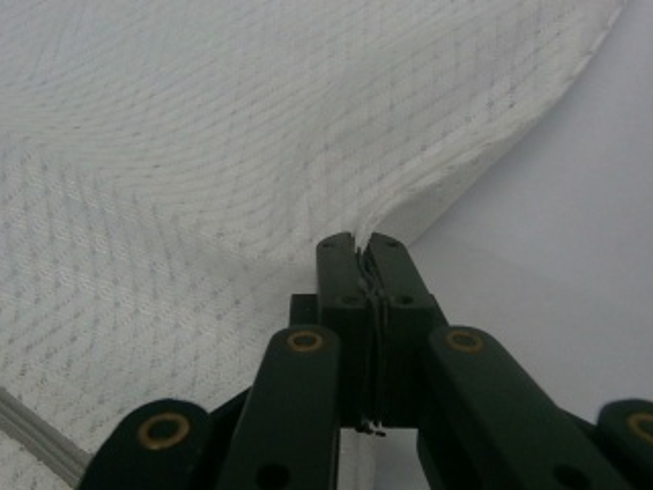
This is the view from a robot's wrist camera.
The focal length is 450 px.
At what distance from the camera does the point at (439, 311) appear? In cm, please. 8.2 cm
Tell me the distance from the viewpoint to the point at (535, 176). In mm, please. 148 mm
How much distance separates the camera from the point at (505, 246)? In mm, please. 141 mm
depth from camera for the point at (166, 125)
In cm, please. 17.1 cm
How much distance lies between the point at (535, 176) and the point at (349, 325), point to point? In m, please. 0.102 m
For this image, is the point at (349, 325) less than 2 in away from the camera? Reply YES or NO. NO
